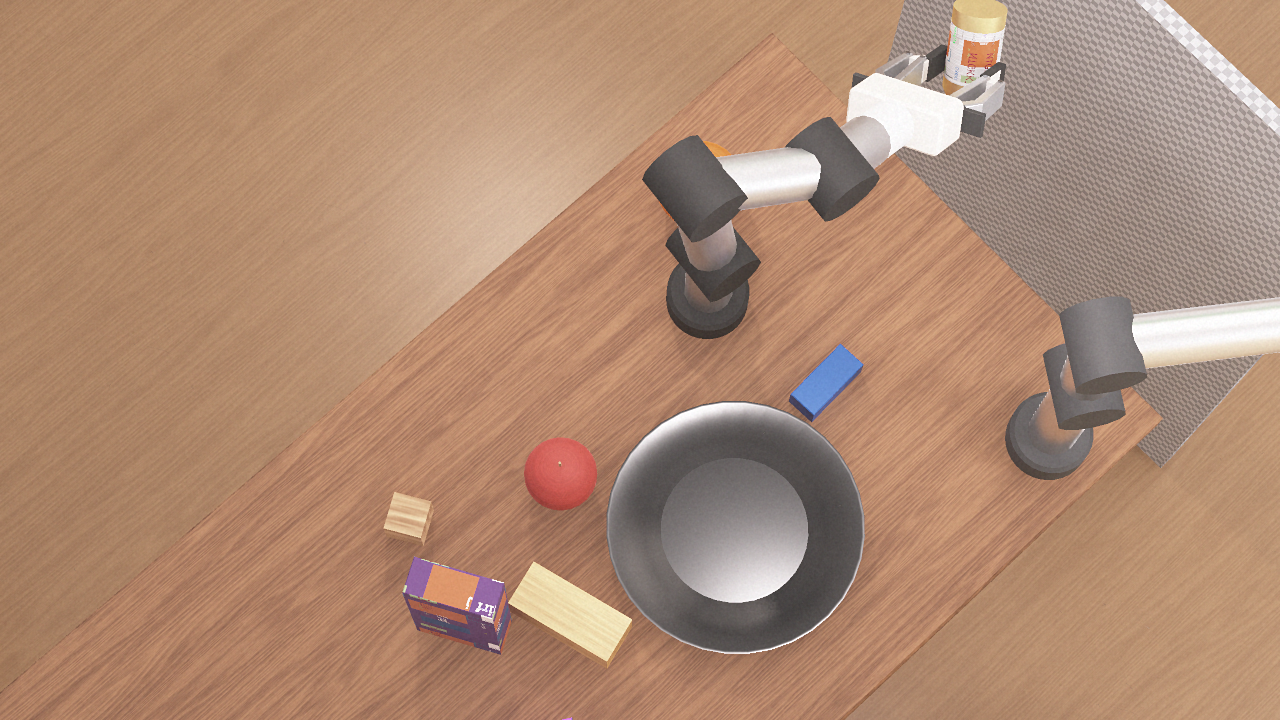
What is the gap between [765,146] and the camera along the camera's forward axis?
7.851ft

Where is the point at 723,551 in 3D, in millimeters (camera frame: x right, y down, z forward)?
(78, 178, 2272)

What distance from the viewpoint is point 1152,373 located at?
2948 mm

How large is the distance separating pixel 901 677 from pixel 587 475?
954mm

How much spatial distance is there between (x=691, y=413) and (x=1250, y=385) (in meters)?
1.164

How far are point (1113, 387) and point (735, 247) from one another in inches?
14.44

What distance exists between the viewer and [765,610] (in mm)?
2252

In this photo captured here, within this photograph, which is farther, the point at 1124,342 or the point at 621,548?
the point at 621,548

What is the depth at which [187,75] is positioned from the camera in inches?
129.45

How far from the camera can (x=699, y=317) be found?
2.305 metres

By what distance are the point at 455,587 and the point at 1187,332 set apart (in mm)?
650

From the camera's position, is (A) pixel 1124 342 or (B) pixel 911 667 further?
(B) pixel 911 667

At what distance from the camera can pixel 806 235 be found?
7.766 feet

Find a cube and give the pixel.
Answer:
(408,519)

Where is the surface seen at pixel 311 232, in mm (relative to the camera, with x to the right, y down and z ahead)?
(-435, -169, 3226)

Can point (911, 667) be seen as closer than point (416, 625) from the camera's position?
No

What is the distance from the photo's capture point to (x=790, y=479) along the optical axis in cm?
229.2

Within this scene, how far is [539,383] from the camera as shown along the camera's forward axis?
2.320m

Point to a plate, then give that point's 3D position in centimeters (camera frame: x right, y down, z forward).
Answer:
[735,527], at (8.9, 15.7, 227.9)
